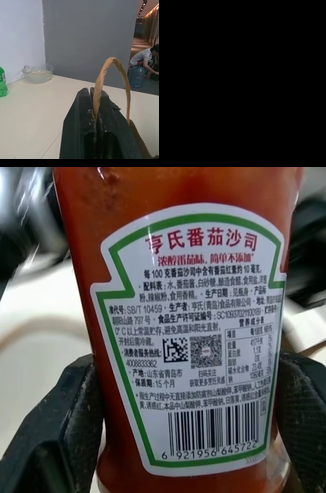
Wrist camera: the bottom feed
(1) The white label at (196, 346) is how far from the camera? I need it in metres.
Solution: 0.063 metres
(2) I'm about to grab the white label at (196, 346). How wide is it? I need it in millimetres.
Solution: 46 millimetres
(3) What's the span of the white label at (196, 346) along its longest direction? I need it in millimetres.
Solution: 66 millimetres
